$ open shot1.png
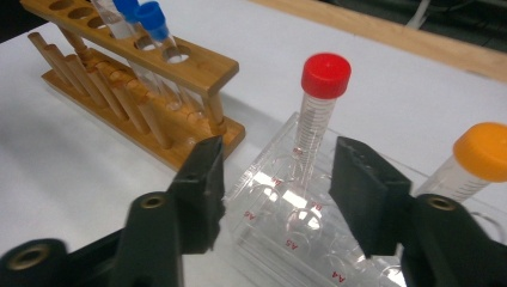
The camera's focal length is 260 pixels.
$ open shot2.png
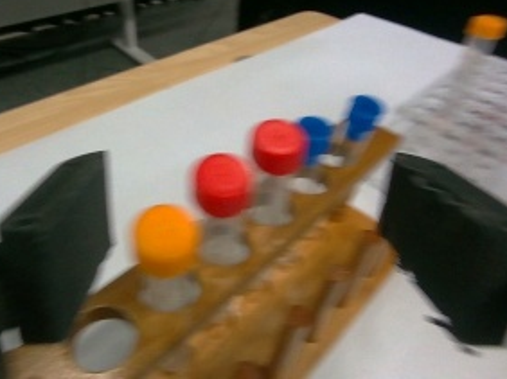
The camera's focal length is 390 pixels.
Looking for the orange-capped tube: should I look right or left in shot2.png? left
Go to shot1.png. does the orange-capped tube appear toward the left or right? right
